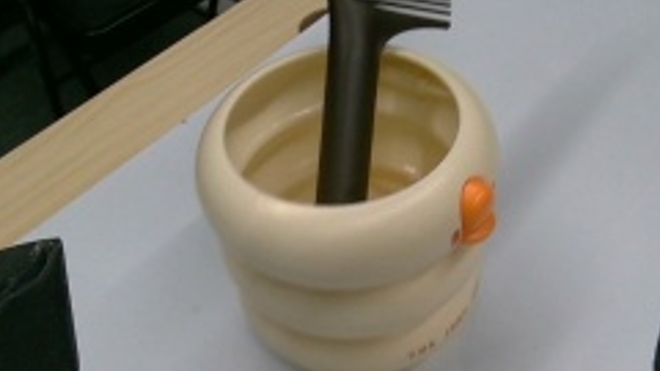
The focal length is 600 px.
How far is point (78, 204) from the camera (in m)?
0.33
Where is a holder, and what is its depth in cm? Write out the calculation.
Pixel: (350, 237)
Opposite edges: (207, 214), (496, 214)
Apparent size = 496 - 207 = 289 px
Actual size ≈ 9.1 cm
Depth = focal length · actual size / apparent size = 600 · 9.1 / 289 = 18.9 cm
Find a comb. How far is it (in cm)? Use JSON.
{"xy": [353, 59], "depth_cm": 20.4}
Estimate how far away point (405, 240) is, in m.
0.18
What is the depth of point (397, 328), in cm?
21.5
